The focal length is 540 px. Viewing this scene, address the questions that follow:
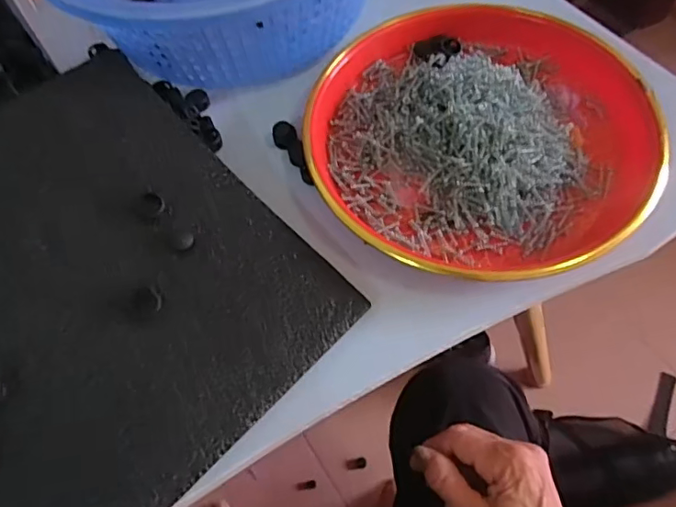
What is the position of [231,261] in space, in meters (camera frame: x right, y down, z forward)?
(-0.062, 0.004, 0.315)

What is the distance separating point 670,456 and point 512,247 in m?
0.671

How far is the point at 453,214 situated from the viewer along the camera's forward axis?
0.332 metres

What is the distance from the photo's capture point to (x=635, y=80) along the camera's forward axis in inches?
13.66

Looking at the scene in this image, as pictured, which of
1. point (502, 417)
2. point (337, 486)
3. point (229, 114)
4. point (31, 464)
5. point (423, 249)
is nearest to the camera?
point (31, 464)

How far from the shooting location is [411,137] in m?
0.353

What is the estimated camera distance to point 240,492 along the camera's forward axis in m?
0.937

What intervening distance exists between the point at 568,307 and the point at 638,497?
1.260ft

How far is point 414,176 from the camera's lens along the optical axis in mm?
354

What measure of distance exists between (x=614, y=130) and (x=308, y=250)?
220mm

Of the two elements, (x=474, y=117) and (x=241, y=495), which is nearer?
(x=474, y=117)

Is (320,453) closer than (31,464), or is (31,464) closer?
(31,464)

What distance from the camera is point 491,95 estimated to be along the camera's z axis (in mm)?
345

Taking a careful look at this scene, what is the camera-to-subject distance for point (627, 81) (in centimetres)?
35.0

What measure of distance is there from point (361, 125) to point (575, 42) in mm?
159

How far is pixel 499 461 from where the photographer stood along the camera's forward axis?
0.364 m

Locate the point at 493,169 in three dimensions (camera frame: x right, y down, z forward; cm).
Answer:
(9.5, -5.2, 33.1)

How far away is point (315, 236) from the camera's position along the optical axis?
1.129ft

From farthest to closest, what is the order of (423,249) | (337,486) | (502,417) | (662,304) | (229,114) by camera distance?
(662,304) → (337,486) → (502,417) → (229,114) → (423,249)

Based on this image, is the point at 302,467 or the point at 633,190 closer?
the point at 633,190

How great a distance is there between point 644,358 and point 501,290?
2.868 ft

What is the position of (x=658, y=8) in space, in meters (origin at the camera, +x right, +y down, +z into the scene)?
(0.857, -0.658, 1.423)

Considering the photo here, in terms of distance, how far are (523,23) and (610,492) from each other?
715 mm
